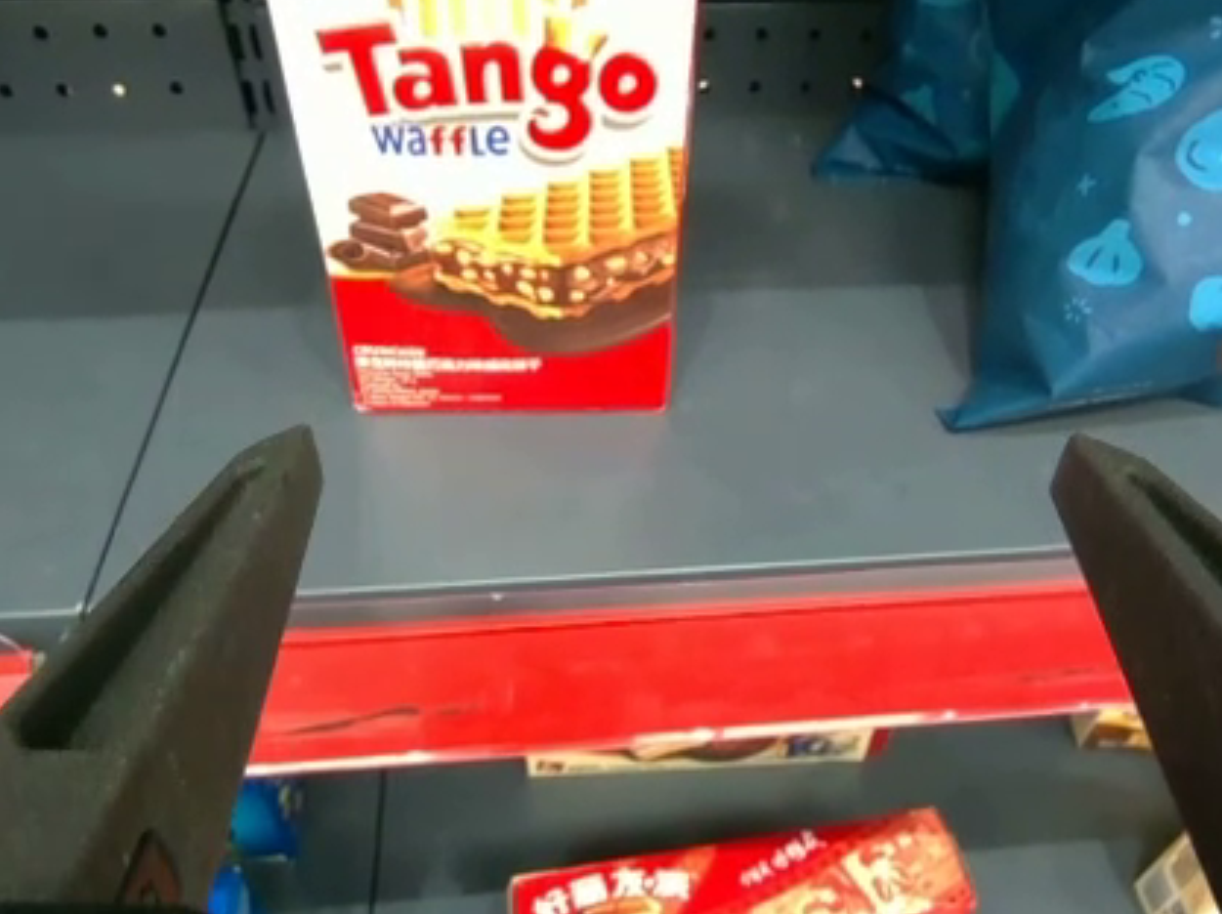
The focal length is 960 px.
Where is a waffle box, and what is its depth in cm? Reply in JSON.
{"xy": [490, 80], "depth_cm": 22.8}
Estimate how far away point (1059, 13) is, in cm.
29.9
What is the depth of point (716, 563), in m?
0.259
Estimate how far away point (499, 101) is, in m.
0.232
